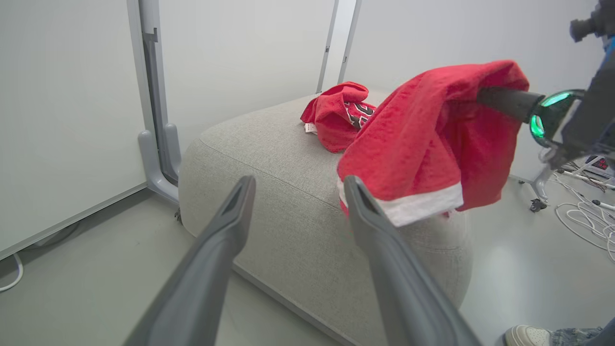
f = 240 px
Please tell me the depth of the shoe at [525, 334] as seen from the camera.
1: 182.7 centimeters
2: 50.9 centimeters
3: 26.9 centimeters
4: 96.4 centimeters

2

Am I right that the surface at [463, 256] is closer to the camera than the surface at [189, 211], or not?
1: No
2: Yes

2

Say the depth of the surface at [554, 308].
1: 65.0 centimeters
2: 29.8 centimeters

1

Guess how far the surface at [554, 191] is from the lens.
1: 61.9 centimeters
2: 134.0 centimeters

2

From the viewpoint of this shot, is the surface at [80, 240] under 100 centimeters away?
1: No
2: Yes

2

